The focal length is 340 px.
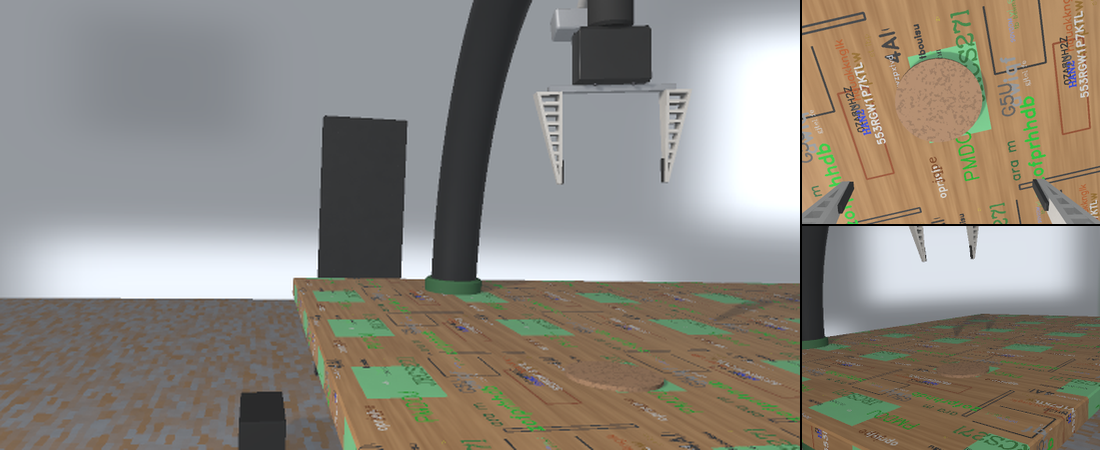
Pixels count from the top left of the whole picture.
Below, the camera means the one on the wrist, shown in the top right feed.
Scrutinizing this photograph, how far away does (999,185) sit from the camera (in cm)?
37.9

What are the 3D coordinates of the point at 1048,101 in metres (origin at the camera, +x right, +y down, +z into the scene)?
(0.099, -0.010, 0.351)

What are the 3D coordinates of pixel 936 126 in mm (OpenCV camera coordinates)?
(-14, 15, 345)

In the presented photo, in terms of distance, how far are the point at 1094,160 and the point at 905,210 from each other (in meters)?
0.214

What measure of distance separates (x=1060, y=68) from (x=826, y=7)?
0.742 feet

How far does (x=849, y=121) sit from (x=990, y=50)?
0.155 meters

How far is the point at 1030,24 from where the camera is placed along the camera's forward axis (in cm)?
32.3

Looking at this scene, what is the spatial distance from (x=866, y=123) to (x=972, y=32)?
13.6 cm

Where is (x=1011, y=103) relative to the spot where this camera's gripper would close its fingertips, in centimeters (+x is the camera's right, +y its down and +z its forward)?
(6.5, -4.4, 17.7)

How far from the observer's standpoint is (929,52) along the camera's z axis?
323 mm

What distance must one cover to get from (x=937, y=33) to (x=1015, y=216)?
0.223 meters

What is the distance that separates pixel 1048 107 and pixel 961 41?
0.113 meters

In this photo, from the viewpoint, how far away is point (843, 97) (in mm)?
331

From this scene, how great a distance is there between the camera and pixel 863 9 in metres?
0.305

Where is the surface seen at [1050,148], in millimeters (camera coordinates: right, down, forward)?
(106, 39, 369)

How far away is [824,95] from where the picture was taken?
32.8 cm

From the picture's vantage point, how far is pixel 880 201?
14.66 inches

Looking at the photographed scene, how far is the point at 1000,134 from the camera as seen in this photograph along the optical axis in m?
0.358

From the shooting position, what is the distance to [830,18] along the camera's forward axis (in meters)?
0.305
